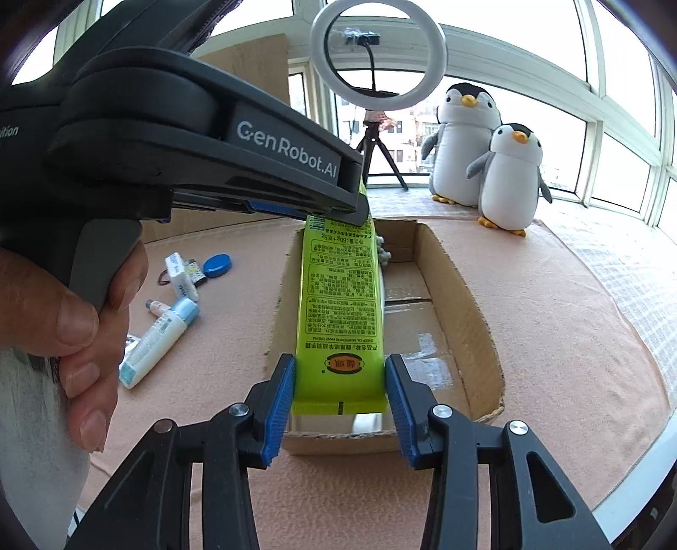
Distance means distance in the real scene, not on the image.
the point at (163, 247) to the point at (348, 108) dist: 52.0 cm
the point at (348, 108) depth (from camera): 48.9 cm
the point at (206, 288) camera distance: 34.9 cm
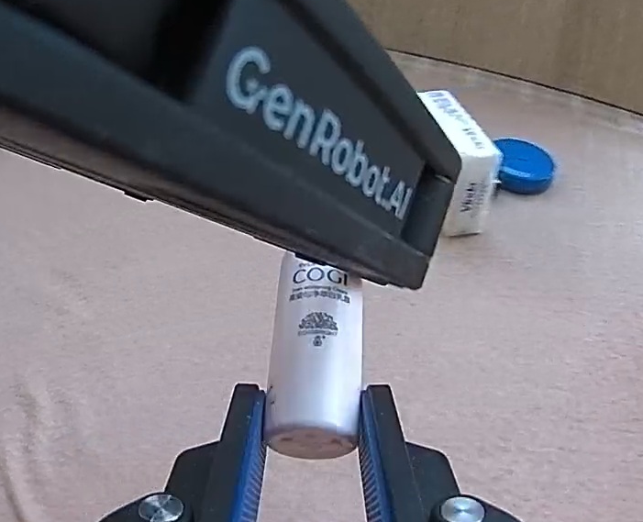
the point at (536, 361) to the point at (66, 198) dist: 29.4 cm
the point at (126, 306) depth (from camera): 27.2 cm
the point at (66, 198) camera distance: 33.9 cm
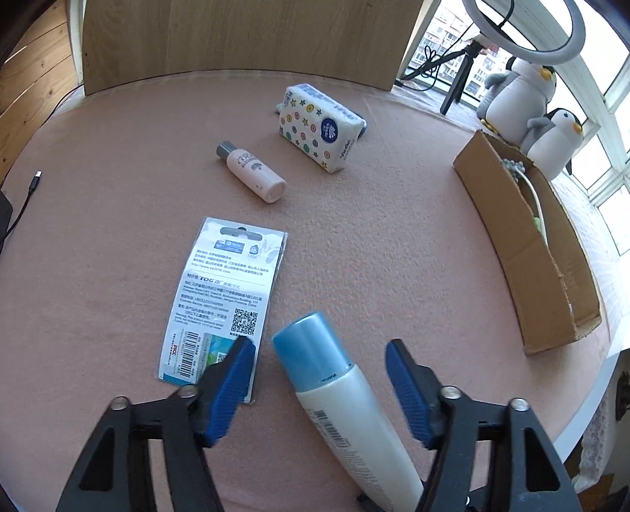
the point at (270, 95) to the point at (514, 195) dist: 29.4 cm
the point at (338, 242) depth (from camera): 17.7 cm
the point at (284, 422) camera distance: 11.4 cm
